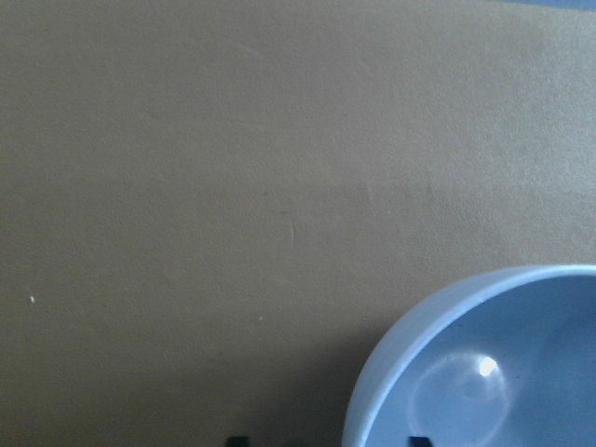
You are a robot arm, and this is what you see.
From where the picture was taken, the spot at 61,112 is about 15.6 cm away.
The distance from the spot at 61,112 to the spot at 535,139 is 18.8 cm.
Seen from the camera, the spot at 183,82 lies at a depth of 16.1 cm.
From where the picture was taken, the spot at 30,362 is about 16.1 cm away.
In camera coordinates, the spot at 193,166 has a depth of 16.4 cm.
Relative to the camera, the spot at 535,139 sits at a depth of 18.3 cm.
From the viewpoint of this photo, the spot at 178,353 is 16.8 cm away.
